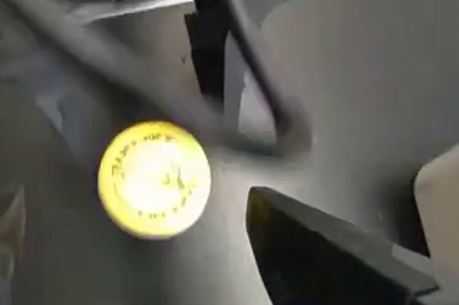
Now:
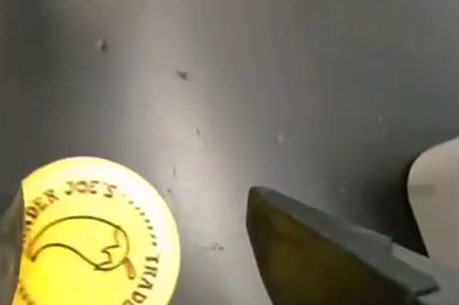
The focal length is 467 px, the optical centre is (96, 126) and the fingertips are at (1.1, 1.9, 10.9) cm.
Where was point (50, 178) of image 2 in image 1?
[131, 136]
